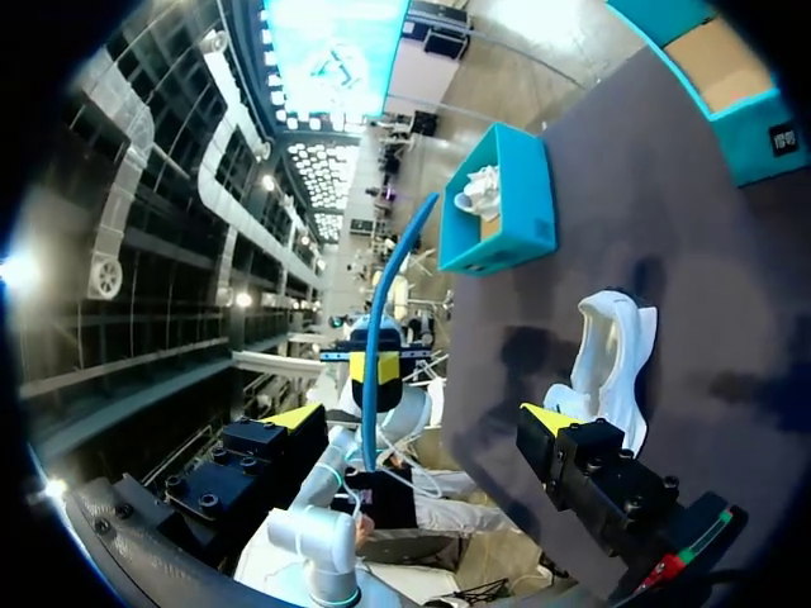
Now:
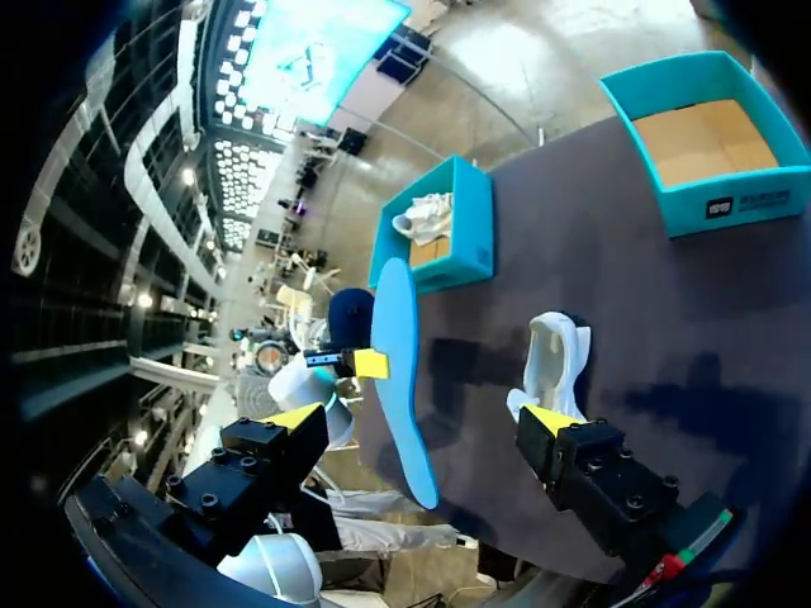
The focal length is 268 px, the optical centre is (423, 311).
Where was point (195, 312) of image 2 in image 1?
[298, 303]
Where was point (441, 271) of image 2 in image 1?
[498, 249]
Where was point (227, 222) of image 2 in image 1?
[318, 217]
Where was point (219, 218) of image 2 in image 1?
[310, 214]
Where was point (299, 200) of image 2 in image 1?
[387, 187]
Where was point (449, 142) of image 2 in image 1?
[514, 110]
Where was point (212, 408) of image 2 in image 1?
[316, 392]
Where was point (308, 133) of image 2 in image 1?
[379, 122]
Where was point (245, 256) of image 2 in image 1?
[341, 246]
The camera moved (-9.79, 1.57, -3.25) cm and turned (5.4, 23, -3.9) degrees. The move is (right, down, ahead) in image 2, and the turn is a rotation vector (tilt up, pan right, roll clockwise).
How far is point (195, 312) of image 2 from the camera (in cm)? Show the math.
Same point in image 1: (298, 303)
Lens distortion: too large to triangulate
Estimated depth ≈ 523.5 cm
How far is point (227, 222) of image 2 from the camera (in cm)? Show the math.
Same point in image 1: (318, 217)
Lens distortion: too large to triangulate
Estimated depth ≈ 565.0 cm
